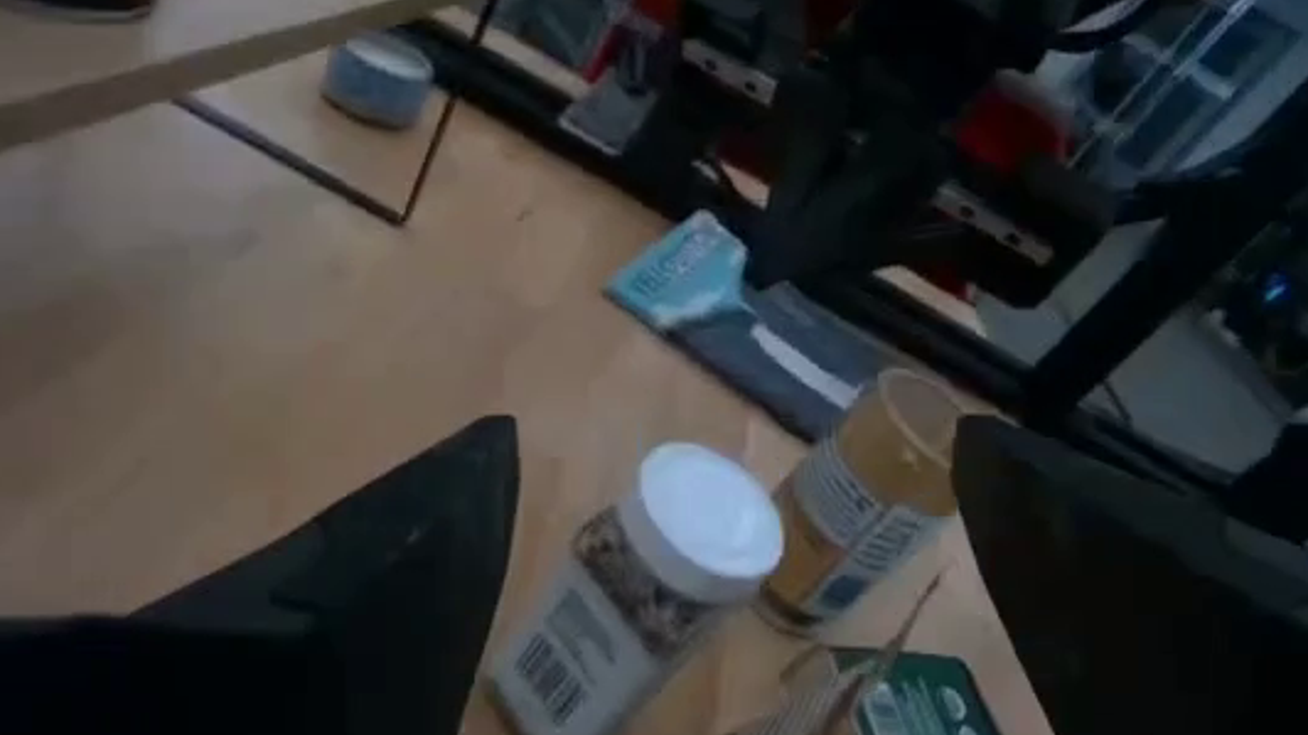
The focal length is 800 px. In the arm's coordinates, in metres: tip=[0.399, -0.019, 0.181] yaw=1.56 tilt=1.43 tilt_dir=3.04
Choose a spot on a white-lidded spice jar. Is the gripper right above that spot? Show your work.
White-lidded spice jar: pixel (674, 551)
Where the gripper would land: below the image
Gap right in the image: about 0.031 m
Gap up in the image: about 0.057 m
Image right, in the arm's axes = (cos(yaw), sin(yaw)) = (cos(1.56), sin(1.56)) = (0.011, 1.000)
Image up, in the arm's axes = (-sin(yaw), cos(yaw)) = (-1.000, 0.011)
Move = gap right * image right + gap up * image up = 0.031 * (0.011, 1.000) + 0.057 * (-1.000, 0.011) = (-0.057, 0.032) m
New position = tip + move = (0.399, -0.019) + (-0.057, 0.032) = (0.342, 0.013) m
Length of the move = sqrt((-0.057)^2 + 0.032^2) = 0.065 m
Lined up (within 0.02 m)? 0.065 >= 0.02, so no
